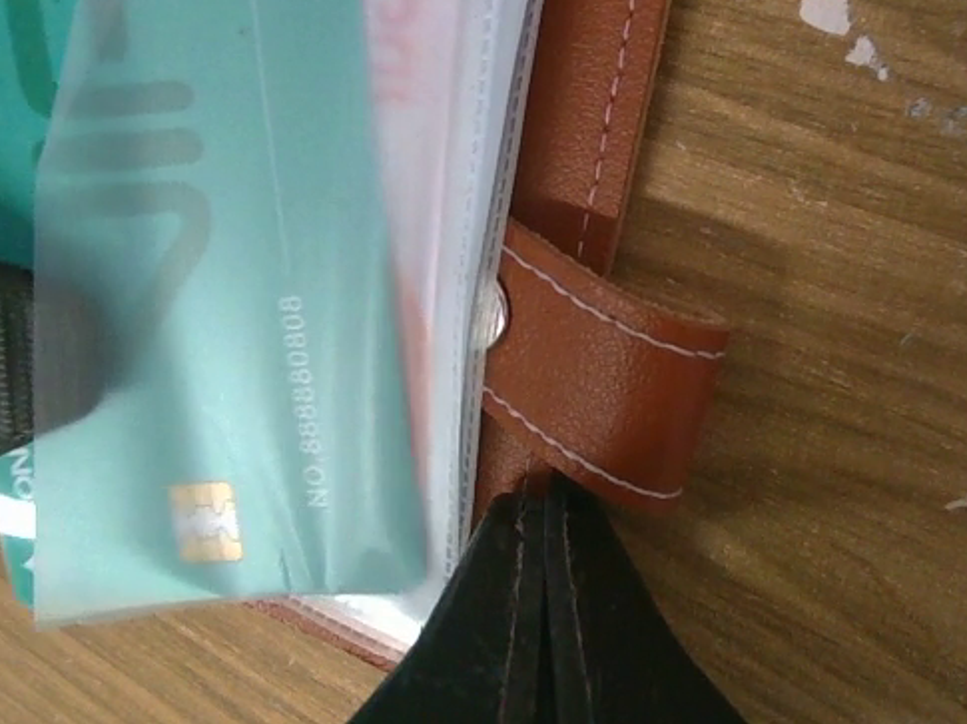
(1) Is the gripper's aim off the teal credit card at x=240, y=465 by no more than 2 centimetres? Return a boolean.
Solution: false
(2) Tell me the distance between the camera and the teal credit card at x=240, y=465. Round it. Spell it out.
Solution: ten centimetres
